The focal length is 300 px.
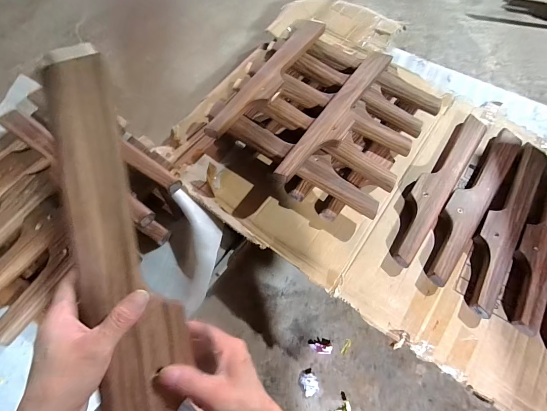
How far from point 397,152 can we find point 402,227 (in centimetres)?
23.0

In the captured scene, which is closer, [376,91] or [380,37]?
[376,91]

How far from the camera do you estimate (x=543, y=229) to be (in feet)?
2.646

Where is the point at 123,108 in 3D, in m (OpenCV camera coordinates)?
(-0.586, -0.379, 1.153)

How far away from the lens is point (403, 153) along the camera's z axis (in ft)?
2.858

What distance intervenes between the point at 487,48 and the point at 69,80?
182.6 cm

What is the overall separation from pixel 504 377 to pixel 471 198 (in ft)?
1.447

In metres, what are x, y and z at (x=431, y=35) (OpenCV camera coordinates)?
(0.777, -0.834, 1.455)

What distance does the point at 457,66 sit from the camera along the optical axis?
1.460 meters

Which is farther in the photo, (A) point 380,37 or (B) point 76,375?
(A) point 380,37

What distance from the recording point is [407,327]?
0.709 meters

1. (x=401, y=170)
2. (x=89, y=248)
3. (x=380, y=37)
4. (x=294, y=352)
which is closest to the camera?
(x=89, y=248)

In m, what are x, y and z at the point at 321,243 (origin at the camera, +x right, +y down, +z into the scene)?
(0.129, 0.102, 0.798)

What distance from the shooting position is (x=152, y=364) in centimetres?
29.6

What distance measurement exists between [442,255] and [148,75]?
1.293 m

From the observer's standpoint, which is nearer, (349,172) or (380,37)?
(349,172)

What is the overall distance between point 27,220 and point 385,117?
1.016 meters

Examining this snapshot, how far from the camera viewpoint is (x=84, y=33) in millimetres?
1426

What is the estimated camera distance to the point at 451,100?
3.473 feet

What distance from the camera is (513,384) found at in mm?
669

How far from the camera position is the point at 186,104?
1240mm

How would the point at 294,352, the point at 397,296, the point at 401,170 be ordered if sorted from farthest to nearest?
the point at 401,170 > the point at 294,352 > the point at 397,296

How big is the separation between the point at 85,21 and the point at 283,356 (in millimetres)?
1778
